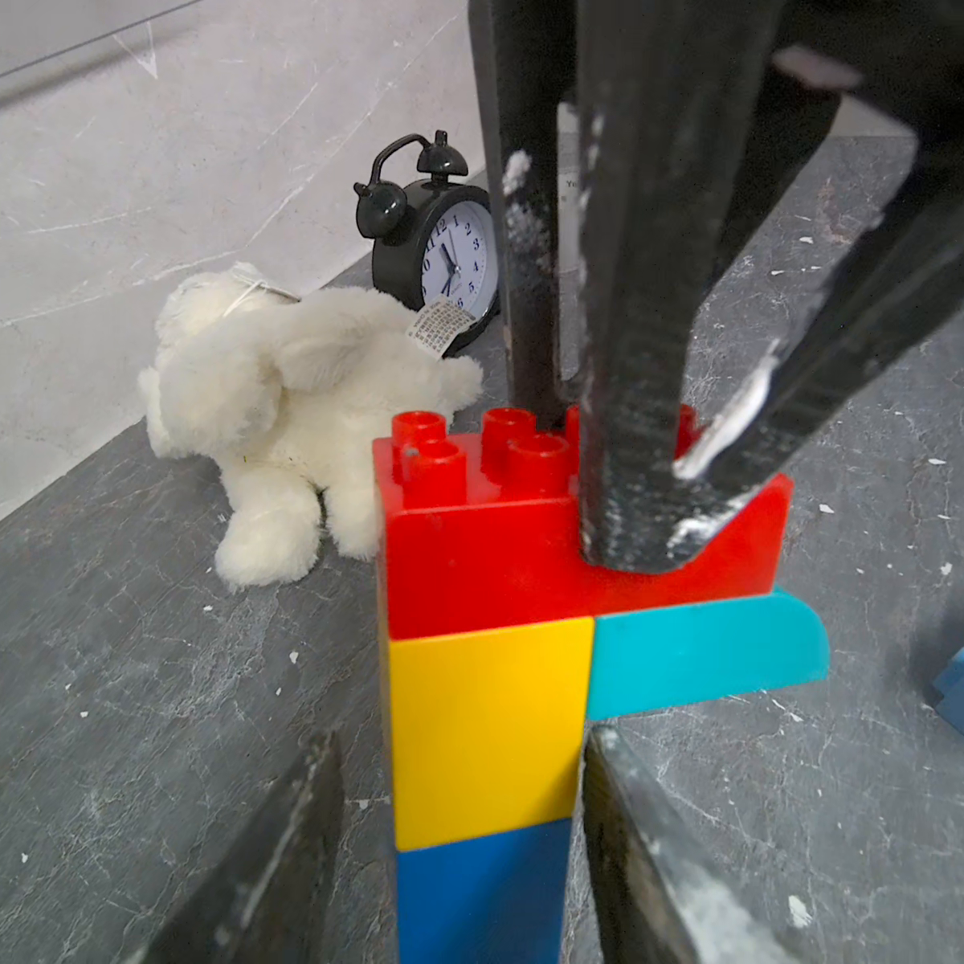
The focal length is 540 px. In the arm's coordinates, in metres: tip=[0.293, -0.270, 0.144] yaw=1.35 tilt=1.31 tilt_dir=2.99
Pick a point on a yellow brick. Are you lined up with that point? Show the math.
Yellow brick: pixel (484, 725)
Spot straight below the gripper: (461, 765)
Gap right in the picture ≈ 0.009 m
Gap up in the picture ≈ -0.002 m
Picture right, in the arm's axes = (cos(yaw), sin(yaw)) = (cos(1.35), sin(1.35)) = (0.219, 0.976)
Picture up, in the arm's axes = (-sin(yaw), cos(yaw)) = (-0.976, 0.219)
Move = gap right · picture right + gap up · picture up = 0.009 · (0.219, 0.976) + (-0.002) · (-0.976, 0.219) = (0.004, 0.008) m
Goal = tip + move = (0.293, -0.270) + (0.004, 0.008) = (0.297, -0.262) m
Length of the move = √(0.004² + 0.008²) = 0.009 m
Lined up (within 0.02 m)? 0.009 < 0.02, so yes
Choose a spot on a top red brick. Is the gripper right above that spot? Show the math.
Top red brick: pixel (484, 552)
Spot straight below the gripper: (461, 765)
Gap right in the picture ≈ 0.014 m
Gap up in the picture ≈ 0.009 m
Picture right, in the arm's axes = (cos(yaw), sin(yaw)) = (cos(1.35), sin(1.35)) = (0.219, 0.976)
Picture up, in the arm's axes = (-sin(yaw), cos(yaw)) = (-0.976, 0.219)
Move = gap right · picture right + gap up · picture up = 0.014 · (0.219, 0.976) + 0.009 · (-0.976, 0.219) = (-0.006, 0.016) m
Goal = tip + move = (0.293, -0.270) + (-0.006, 0.016) = (0.287, -0.254) m
Length of the move = √((-0.006)² + 0.016²) = 0.017 m
Lined up (within 0.02 m)? 0.017 < 0.02, so yes
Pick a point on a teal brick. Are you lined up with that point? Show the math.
Teal brick: pixel (700, 656)
Spot straight below the gripper: (461, 765)
Gap right in the picture ≈ 0.043 m
Gap up in the picture ≈ 0.006 m
Picture right, in the arm's axes = (cos(yaw), sin(yaw)) = (cos(1.35), sin(1.35)) = (0.219, 0.976)
Picture up, in the arm's axes = (-sin(yaw), cos(yaw)) = (-0.976, 0.219)
Move = gap right · picture right + gap up · picture up = 0.043 · (0.219, 0.976) + 0.006 · (-0.976, 0.219) = (0.004, 0.043) m
Goal = tip + move = (0.293, -0.270) + (0.004, 0.043) = (0.297, -0.227) m
Length of the move = √(0.004² + 0.043²) = 0.043 m
Lined up (within 0.02 m)? 0.043 ≥ 0.02, so no
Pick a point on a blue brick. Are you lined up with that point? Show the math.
Blue brick: pixel (484, 893)
Spot straight below the gripper: (461, 765)
Gap right in the picture ≈ 0.002 m
Gap up in the picture ≈ -0.016 m
Picture right, in the arm's axes = (cos(yaw), sin(yaw)) = (cos(1.35), sin(1.35)) = (0.219, 0.976)
Picture up, in the arm's axes = (-sin(yaw), cos(yaw)) = (-0.976, 0.219)
Move = gap right · picture right + gap up · picture up = 0.002 · (0.219, 0.976) + (-0.016) · (-0.976, 0.219) = (0.016, -0.002) m
Goal = tip + move = (0.293, -0.270) + (0.016, -0.002) = (0.309, -0.272) m
Length of the move = √(0.016² + (-0.002)²) = 0.016 m
Lined up (within 0.02 m)? 0.016 < 0.02, so yes
